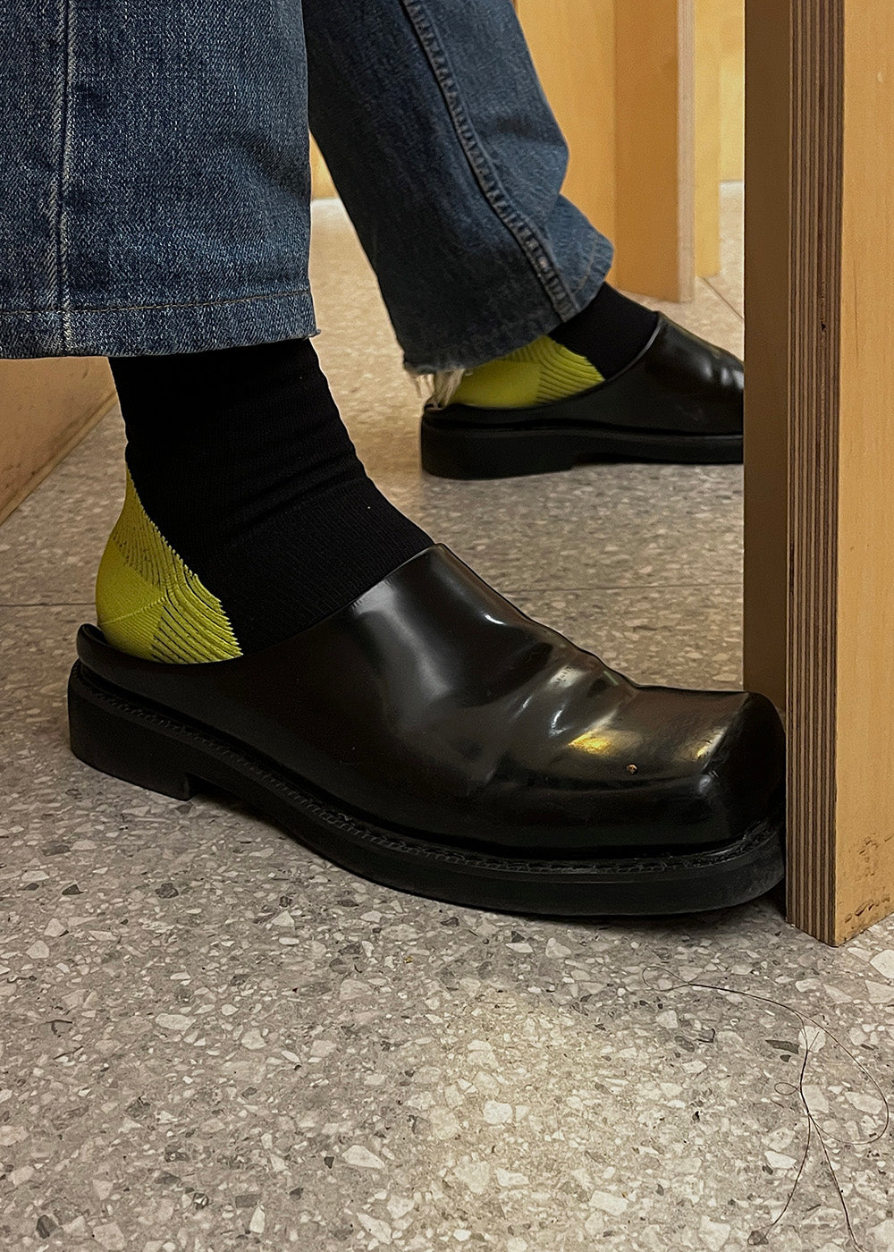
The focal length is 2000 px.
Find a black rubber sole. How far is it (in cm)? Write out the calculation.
Location: (400, 853)
Opposite edges: (74, 738), (771, 888)
Apparent span = √((771 - 74)² + (888 - 738)²) = 713 px
Physical span ≈ 27.3 cm
Depth = focal length · physical span / apparent span = 2000 · 27.3 / 713 = 76.6 cm
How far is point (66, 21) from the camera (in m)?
0.685
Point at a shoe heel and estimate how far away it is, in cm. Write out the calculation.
Location: (493, 451)
Opposite edges: (419, 448), (580, 454)
Apparent span = √((580 - 419)² + (454 - 448)²) = 161 px
Physical span ≈ 10.1 cm
Depth = focal length · physical span / apparent span = 2000 · 10.1 / 161 = 125.5 cm
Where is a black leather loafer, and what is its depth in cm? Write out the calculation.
Location: (459, 757)
Opposite edges: (74, 681), (780, 816)
Apparent span = √((780 - 74)² + (816 - 681)²) = 719 px
Physical span ≈ 27.5 cm
Depth = focal length · physical span / apparent span = 2000 · 27.5 / 719 = 76.5 cm
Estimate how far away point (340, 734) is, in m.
0.776
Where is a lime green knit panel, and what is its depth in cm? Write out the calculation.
Location: (156, 597)
Opposite edges: (114, 528), (199, 660)
Apparent span = √((199 - 114)² + (660 - 528)²) = 157 px
Physical span ≈ 6.6 cm
Depth = focal length · physical span / apparent span = 2000 · 6.6 / 157 = 84.1 cm
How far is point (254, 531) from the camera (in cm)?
80.5
